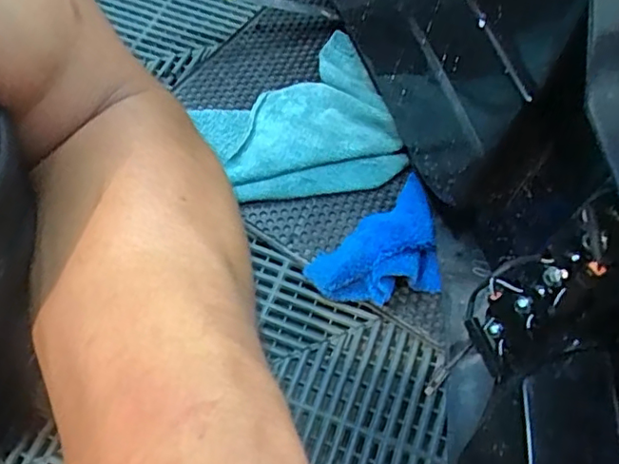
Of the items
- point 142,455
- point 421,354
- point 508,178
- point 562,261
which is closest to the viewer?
point 142,455

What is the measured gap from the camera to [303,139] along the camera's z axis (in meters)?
0.597

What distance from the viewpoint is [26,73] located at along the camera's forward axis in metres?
0.197

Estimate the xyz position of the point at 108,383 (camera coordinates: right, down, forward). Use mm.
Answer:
(-49, 37, 145)

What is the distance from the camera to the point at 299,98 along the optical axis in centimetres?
63.4

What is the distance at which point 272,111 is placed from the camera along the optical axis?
2.110 ft

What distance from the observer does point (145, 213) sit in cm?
19.7

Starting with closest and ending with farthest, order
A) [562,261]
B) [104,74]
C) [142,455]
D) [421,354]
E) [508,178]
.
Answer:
[142,455] → [104,74] → [562,261] → [508,178] → [421,354]

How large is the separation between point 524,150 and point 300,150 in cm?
22.7

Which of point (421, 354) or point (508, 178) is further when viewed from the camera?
point (421, 354)

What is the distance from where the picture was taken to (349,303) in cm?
55.8

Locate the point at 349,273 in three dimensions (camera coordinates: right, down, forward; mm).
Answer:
(36, 38, 535)

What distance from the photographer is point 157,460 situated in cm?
12.1

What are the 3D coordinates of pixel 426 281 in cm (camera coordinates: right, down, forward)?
(11.1, 4.7, 55.5)

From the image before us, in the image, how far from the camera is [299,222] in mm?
593

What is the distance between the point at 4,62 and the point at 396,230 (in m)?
0.393

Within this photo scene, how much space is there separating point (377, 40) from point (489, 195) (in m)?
0.231

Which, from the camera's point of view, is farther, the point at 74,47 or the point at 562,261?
the point at 562,261

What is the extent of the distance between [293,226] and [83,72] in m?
0.387

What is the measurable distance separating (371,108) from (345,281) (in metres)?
0.196

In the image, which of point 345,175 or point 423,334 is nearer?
point 423,334

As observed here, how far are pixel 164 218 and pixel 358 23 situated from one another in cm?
52.5

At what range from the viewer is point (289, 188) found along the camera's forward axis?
0.603 metres
